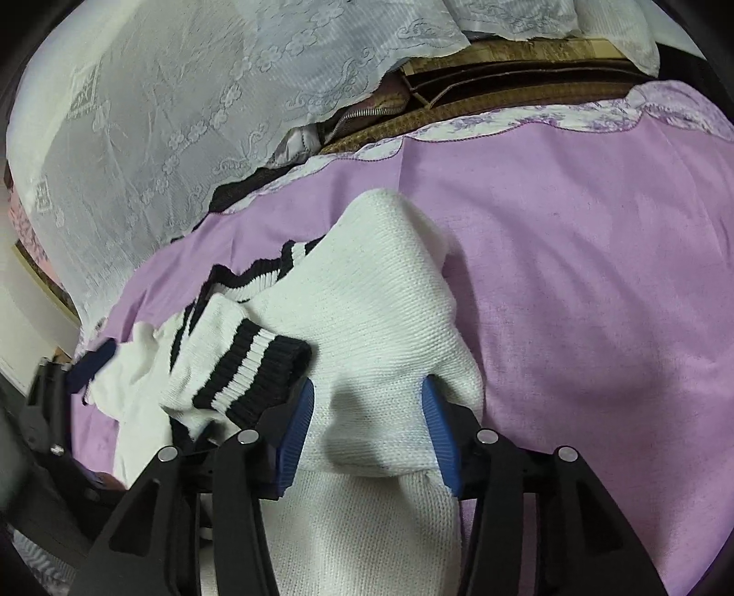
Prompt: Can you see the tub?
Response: No.

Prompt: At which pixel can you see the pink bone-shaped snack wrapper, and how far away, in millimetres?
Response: Not in frame.

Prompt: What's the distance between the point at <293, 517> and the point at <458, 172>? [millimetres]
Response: ~240 millimetres.

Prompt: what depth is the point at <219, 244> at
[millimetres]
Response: ~339 millimetres.

